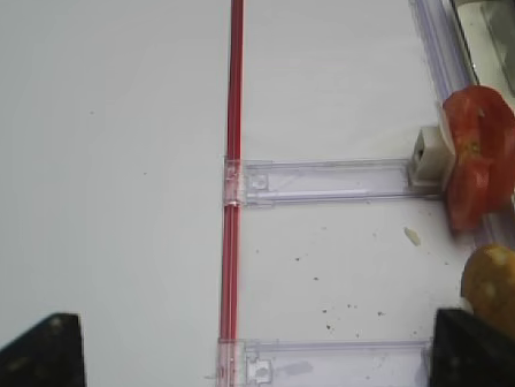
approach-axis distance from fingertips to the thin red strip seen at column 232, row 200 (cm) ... 28
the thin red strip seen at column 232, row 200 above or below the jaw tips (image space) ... above
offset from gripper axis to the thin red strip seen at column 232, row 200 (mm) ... 13 left / 64 down
